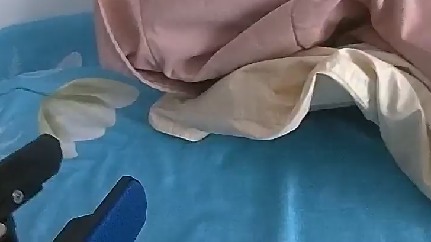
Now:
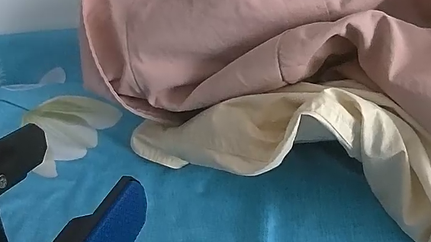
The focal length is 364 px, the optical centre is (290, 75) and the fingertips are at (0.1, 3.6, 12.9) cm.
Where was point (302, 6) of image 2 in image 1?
out of view
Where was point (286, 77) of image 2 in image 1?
[301, 40]
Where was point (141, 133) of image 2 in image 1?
[159, 107]
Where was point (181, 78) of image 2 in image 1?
[197, 48]
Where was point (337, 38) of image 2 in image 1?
[350, 0]
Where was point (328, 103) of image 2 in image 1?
[342, 63]
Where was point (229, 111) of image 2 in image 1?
[246, 78]
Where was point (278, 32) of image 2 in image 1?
out of view
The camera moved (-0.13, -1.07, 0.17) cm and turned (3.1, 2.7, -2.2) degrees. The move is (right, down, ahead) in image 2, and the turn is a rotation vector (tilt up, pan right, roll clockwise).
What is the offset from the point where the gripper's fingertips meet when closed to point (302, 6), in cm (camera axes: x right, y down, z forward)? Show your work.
Match in image 1: out of view, so can't triangulate
Depth by eye ≈ 25.3 cm
Right of the camera = (x − centre x) × depth / focal length = (302 − 290) × 25.3 / 364 = 0.8 cm
Down from the camera = (y − centre y) × depth / focal length = (6 − 75) × 25.3 / 364 = -4.8 cm
From the fingertips = (right, down, depth) − fingertips = (0.8, -4.8, 25.3) − (0.1, 3.6, 12.9) = (0.7, -8.4, 12.4) cm
Between the fingers? no
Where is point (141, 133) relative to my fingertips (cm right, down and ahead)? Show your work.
Match in image 1: (159, 107)
Lens distortion: too large to triangulate
Depth by eye ≈ 31.2 cm
Right of the camera ≈ -13.7 cm
Down from the camera ≈ 5.3 cm
From the fingertips = (right, down, depth) − fingertips = (-13.7, 5.3, 31.2) − (0.1, 3.6, 12.9) = (-13.8, 1.7, 18.3) cm
Between the fingers? no
